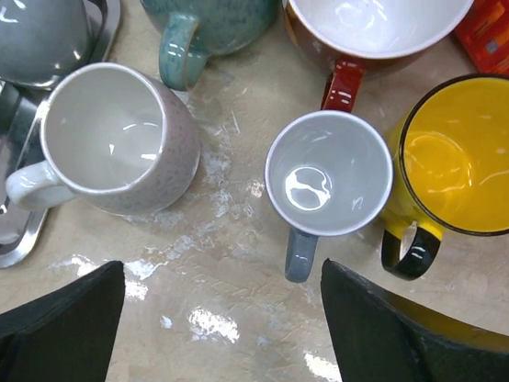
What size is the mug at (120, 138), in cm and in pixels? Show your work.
Physical size ≈ 9.8 cm
Edges: (39, 134), (200, 143)
Size in pixels = √((200 - 39)² + (143 - 134)²) = 161 px
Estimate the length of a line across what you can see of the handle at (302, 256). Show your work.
Physical size ≈ 1.7 cm
Edges: (286, 254), (313, 258)
Size in pixels = √((313 - 286)² + (258 - 254)²) = 27 px
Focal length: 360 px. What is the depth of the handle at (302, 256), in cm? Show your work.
Distance = focal length · physical size / size in pixels = 360 · 1.7 / 27 = 22.7 cm
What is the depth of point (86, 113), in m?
0.239
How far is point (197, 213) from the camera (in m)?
0.291
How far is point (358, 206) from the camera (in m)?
0.207
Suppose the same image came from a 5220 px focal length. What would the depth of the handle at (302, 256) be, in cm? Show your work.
Distance = focal length · physical size / size in pixels = 5220 · 1.7 / 27 = 328.7 cm
